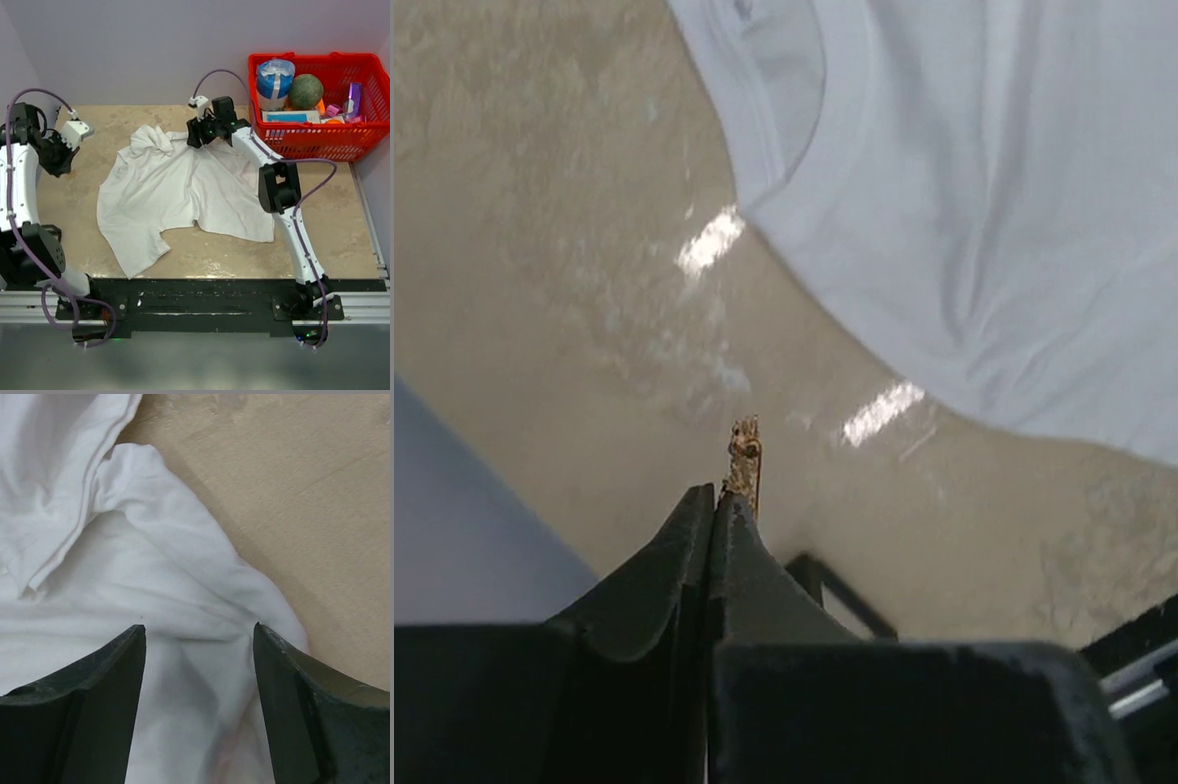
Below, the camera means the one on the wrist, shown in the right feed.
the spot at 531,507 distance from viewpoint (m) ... 0.38
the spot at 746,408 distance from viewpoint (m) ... 0.35
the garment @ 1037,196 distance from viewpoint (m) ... 0.30
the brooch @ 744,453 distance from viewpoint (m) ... 0.15
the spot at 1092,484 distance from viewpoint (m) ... 0.35
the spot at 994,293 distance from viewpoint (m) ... 0.31
